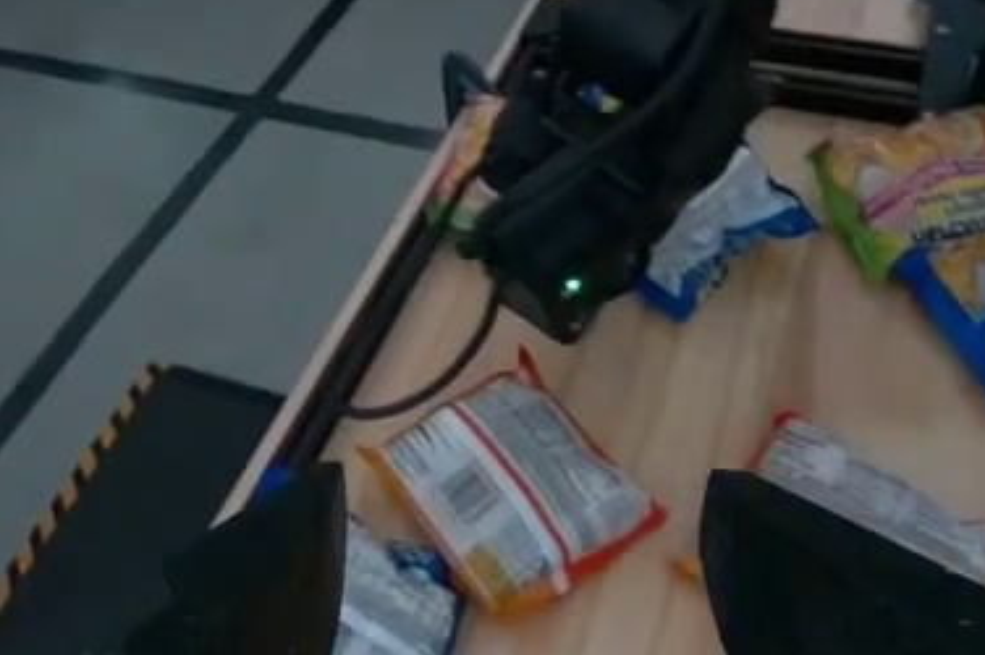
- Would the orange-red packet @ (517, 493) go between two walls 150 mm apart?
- Yes.
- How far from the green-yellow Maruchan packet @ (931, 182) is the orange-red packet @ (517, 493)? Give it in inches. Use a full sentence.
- The segment joining the orange-red packet @ (517, 493) and the green-yellow Maruchan packet @ (931, 182) has a length of 13.9 in.
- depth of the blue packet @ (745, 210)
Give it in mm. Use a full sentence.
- Seen from the camera, the blue packet @ (745, 210) lies at a depth of 553 mm.
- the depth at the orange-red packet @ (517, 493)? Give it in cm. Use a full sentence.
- Seen from the camera, the orange-red packet @ (517, 493) lies at a depth of 44.6 cm.
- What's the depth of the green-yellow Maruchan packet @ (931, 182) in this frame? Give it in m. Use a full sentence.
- Measured from the camera, the green-yellow Maruchan packet @ (931, 182) is 0.555 m away.
